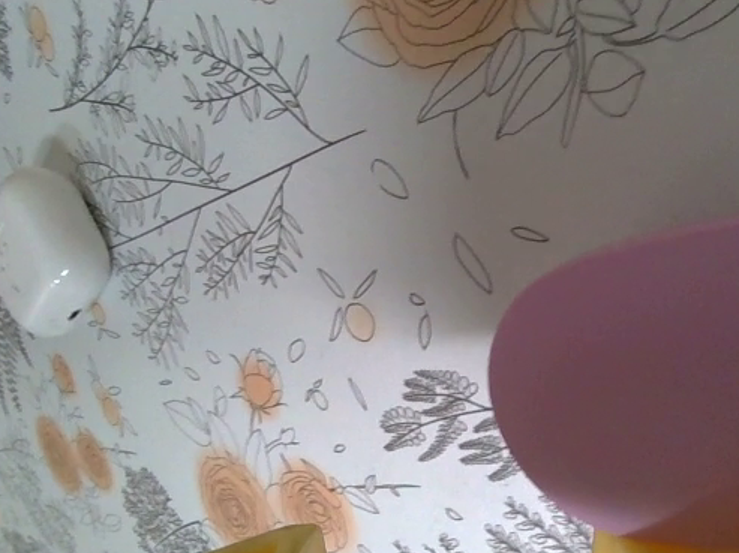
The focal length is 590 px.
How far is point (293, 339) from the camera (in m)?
0.15
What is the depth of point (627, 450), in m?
0.08
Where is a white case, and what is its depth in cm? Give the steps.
Pixel: (44, 254)
Edge pixels: (6, 178), (75, 316)
Span in pixels = √((75 - 6)² + (316 - 178)²) = 154 px
Physical span ≈ 4.7 cm
Depth = focal length × physical span / span in pixels = 590 × 4.7 / 154 = 18.0 cm
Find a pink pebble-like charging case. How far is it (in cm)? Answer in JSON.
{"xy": [718, 388], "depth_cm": 6.6}
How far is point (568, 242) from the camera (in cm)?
9.9
